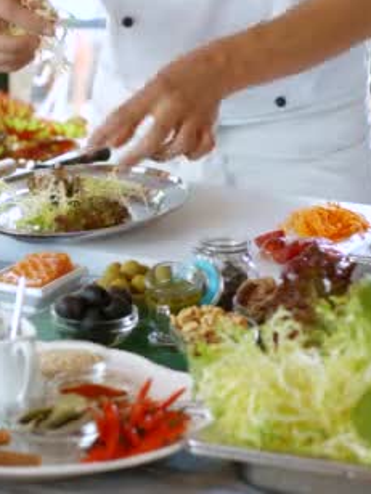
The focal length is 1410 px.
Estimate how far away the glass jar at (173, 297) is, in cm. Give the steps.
Opposite edges: (175, 261), (175, 345)
Real size ≈ 11.1 cm
Size in pixels = 345 − 261 = 84 px
Distance from the camera = focal length × real size / size in pixels = 1410 × 11.1 / 84 = 186.3 cm
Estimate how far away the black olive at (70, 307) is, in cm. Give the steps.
Opposite edges: (54, 307), (86, 307)
Real size ≈ 4.1 cm
Size in pixels = 86 − 54 = 32 px
Distance from the camera = focal length × real size / size in pixels = 1410 × 4.1 / 32 = 180.7 cm
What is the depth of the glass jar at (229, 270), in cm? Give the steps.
Opposite edges: (226, 237), (226, 309)
Real size ≈ 10.0 cm
Size in pixels = 309 − 237 = 72 px
Distance from the camera = focal length × real size / size in pixels = 1410 × 10.0 / 72 = 195.8 cm
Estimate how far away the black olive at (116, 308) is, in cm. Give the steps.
Opposite edges: (103, 310), (132, 310)
Real size ≈ 3.7 cm
Size in pixels = 132 − 103 = 29 px
Distance from the camera = focal length × real size / size in pixels = 1410 × 3.7 / 29 = 179.9 cm
